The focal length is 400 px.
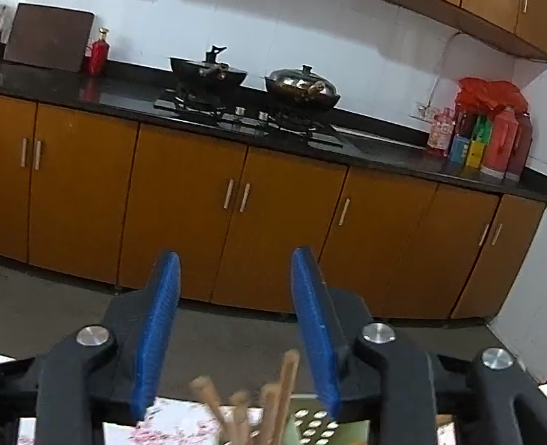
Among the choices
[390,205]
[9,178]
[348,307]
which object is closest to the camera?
[348,307]

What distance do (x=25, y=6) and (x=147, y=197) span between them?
3.764 feet

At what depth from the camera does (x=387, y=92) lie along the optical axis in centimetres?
192.6

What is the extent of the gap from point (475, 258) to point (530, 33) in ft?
3.762

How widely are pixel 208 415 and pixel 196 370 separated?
942 millimetres

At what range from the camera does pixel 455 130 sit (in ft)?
6.382

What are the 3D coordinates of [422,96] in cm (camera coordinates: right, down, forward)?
(80.8, -64.0, 196.5)

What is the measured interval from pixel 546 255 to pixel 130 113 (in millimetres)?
1996

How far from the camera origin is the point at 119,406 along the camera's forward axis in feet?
0.237

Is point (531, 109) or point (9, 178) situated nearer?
point (9, 178)

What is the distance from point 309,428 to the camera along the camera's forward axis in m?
0.330

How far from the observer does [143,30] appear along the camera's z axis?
161.6 cm

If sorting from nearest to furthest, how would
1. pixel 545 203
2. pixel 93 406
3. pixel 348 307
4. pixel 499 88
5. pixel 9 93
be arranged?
pixel 93 406 → pixel 348 307 → pixel 9 93 → pixel 545 203 → pixel 499 88

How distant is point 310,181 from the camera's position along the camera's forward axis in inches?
56.58

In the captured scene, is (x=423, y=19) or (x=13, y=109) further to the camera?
(x=423, y=19)

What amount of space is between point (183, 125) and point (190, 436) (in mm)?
1071

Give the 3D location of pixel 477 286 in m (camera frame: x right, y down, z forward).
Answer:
(1.017, 0.350, 1.817)

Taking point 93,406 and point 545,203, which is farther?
point 545,203

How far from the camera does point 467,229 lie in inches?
65.13

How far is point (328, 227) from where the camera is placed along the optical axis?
152.6 centimetres

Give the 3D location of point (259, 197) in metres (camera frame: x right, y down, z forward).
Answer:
(-0.048, -0.088, 1.430)

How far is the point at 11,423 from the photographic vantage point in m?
0.070

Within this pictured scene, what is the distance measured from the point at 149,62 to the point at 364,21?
3.516 feet
